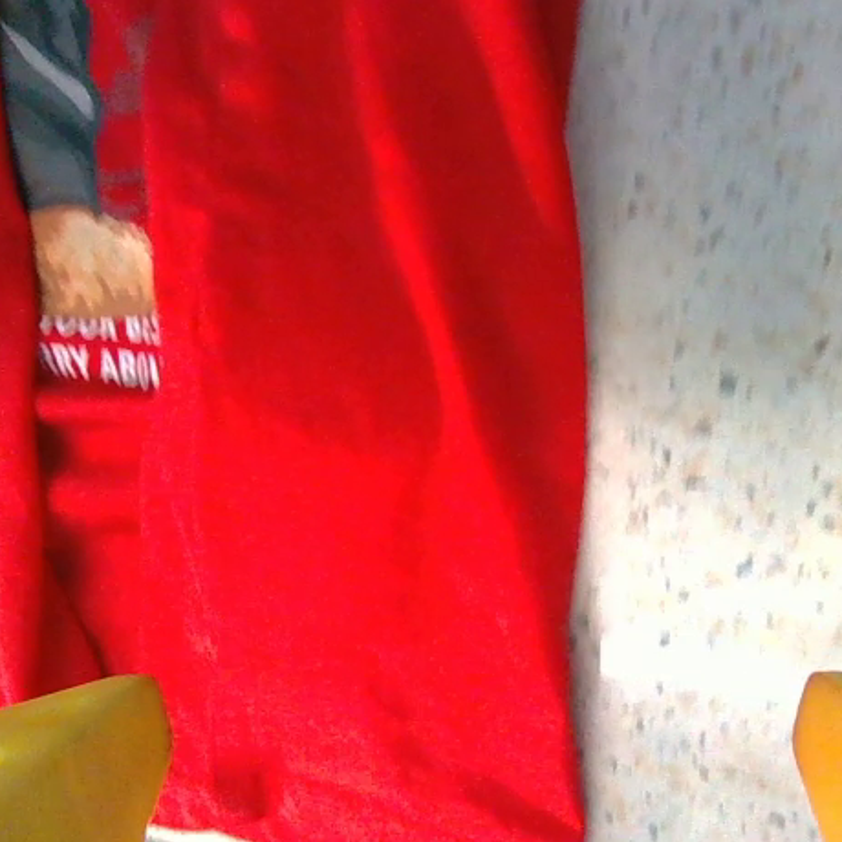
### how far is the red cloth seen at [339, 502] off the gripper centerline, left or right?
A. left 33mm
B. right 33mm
A

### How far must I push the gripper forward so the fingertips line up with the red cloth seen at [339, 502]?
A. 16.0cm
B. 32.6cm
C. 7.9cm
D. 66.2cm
C

